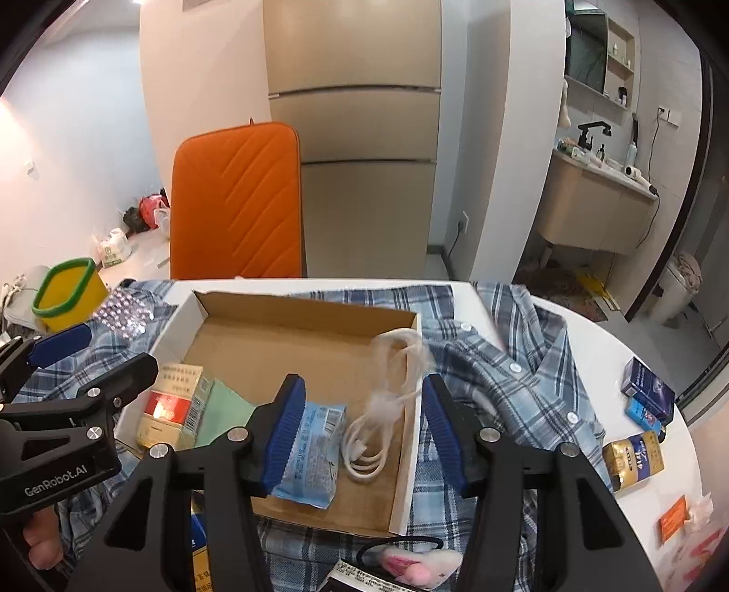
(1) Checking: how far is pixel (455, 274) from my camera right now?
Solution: 142.1 cm
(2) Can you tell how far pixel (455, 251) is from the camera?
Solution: 142.3 cm
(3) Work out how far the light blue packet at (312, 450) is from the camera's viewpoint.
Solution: 16.6 cm
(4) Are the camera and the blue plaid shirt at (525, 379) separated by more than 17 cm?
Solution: yes
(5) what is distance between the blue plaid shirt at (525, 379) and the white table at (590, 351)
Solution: 13.5 cm
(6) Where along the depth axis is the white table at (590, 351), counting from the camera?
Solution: 25.9 cm
